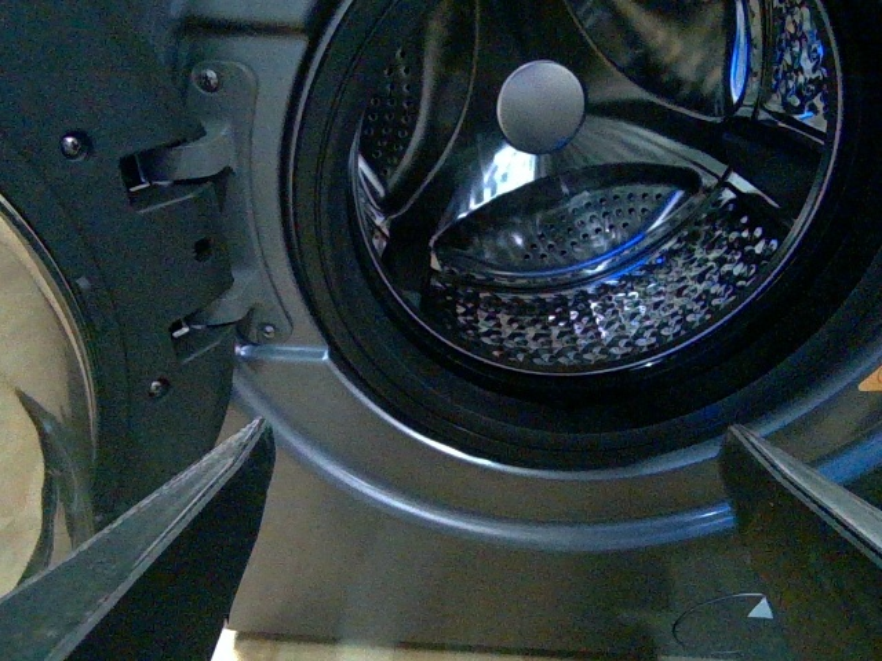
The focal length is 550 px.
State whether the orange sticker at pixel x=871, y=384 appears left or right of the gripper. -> right
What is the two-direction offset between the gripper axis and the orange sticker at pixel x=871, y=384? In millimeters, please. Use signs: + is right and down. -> [260, 129]
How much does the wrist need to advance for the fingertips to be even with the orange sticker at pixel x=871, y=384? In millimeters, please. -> 201
